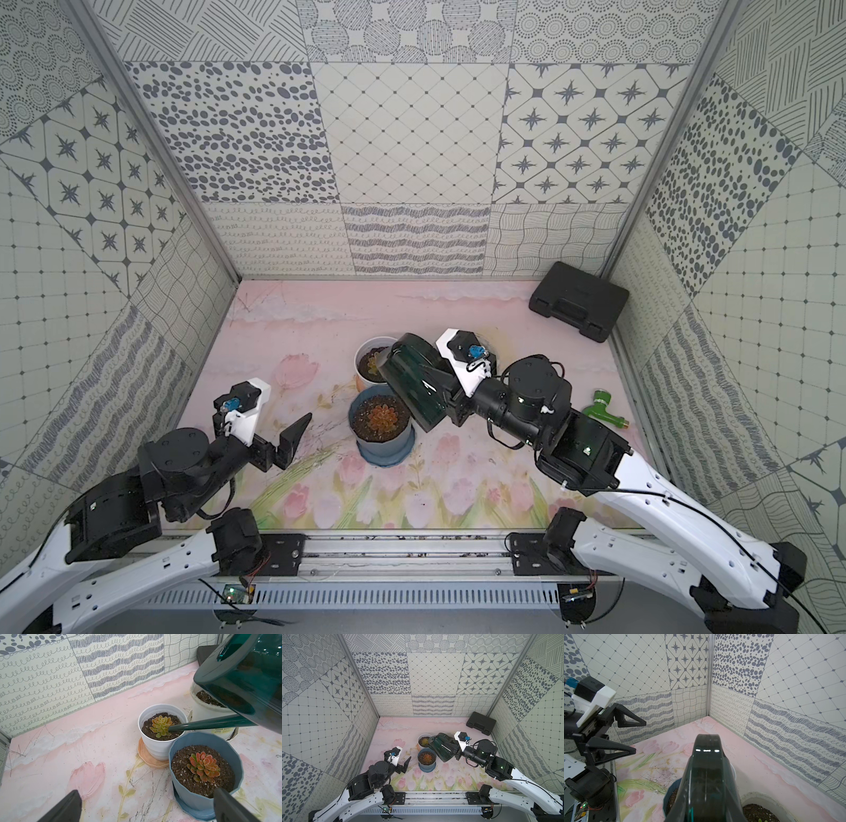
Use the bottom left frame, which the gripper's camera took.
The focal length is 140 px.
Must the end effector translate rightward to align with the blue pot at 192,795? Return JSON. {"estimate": true}
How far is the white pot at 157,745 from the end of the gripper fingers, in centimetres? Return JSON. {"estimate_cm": 23.8}
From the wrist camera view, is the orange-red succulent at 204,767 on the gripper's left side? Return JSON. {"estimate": false}
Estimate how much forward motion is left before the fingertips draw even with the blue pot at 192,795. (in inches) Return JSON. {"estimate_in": 3.7}
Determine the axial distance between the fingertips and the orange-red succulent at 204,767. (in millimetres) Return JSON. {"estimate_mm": 146}
